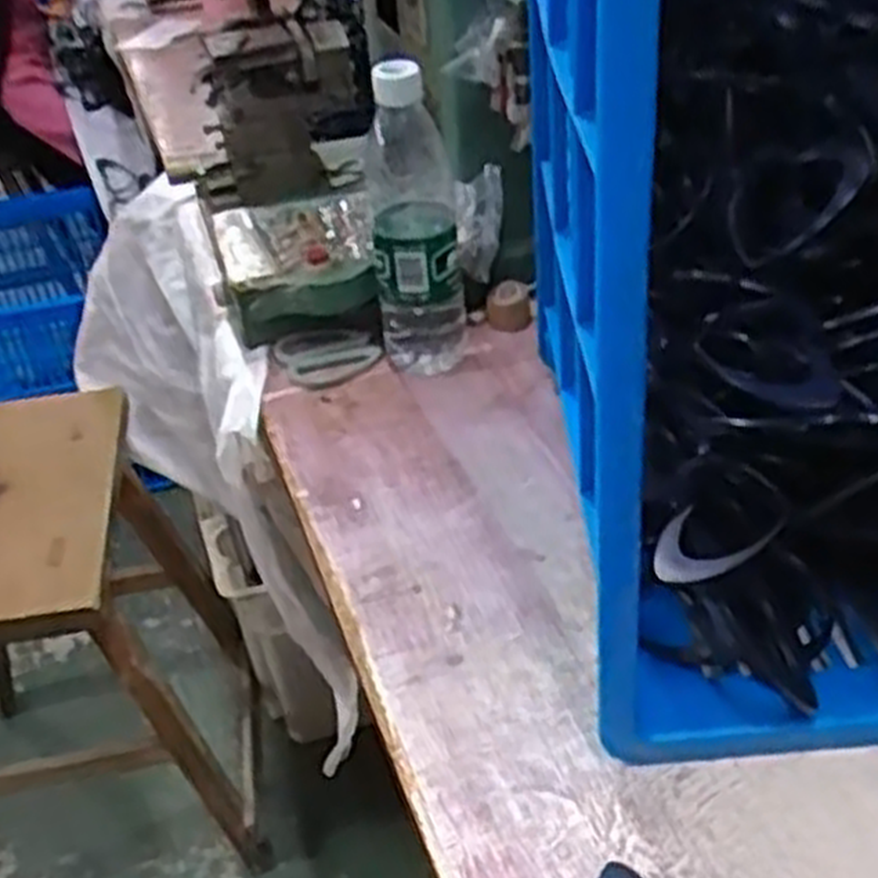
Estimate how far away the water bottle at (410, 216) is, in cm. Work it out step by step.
Opposite edges: (398, 57), (429, 375)
Physical size ≈ 23.4 cm
Size in the image = √((429 - 398)² + (375 - 57)²) = 320 px
Focal length ≈ 1090 px
Depth = focal length × physical size / size in the image = 1090 × 23.4 / 320 = 79.7 cm
